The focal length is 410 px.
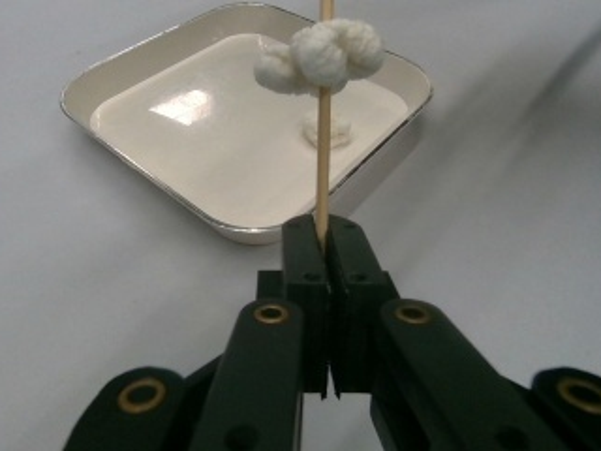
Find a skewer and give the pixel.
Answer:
[323,160]

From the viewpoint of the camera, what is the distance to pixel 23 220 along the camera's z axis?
0.169 meters

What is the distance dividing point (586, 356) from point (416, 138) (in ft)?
0.397

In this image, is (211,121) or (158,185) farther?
(211,121)

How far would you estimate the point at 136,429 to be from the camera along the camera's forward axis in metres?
0.050

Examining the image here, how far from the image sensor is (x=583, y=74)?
262 mm

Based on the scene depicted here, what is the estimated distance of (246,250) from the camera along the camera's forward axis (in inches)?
6.54

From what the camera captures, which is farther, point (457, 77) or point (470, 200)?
point (457, 77)

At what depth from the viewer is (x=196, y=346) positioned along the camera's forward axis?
0.460ft

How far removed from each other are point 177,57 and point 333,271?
21.0 centimetres

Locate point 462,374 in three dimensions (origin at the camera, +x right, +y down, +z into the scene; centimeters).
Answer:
(2.2, 2.1, 5.8)

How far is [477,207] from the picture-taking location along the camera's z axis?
18.8cm

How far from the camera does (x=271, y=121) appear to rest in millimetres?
216

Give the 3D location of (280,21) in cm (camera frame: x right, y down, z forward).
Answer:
(-1.3, -13.0, 26.0)

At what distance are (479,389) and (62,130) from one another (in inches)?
8.83

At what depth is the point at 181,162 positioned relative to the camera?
0.636 ft

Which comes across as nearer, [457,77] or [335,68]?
[335,68]

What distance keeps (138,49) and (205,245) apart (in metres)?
0.132
